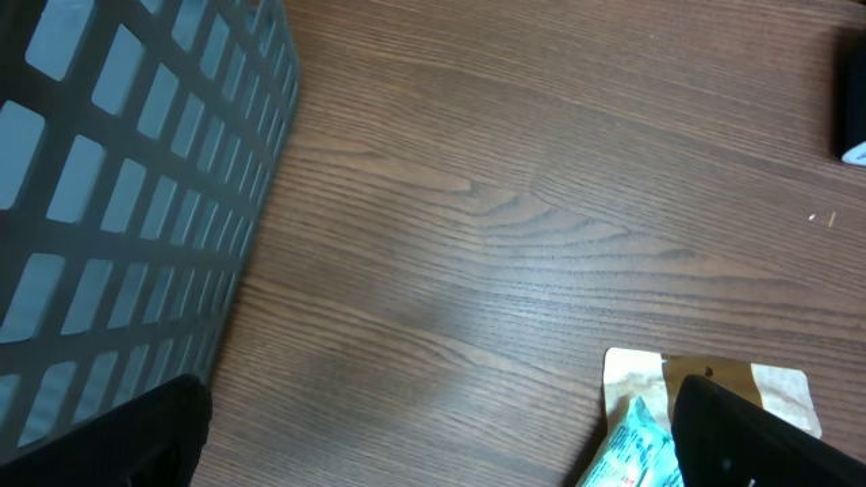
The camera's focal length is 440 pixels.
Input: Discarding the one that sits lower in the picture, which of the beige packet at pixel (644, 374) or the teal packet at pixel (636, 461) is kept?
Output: the beige packet
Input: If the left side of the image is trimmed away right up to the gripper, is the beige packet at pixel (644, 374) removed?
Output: no
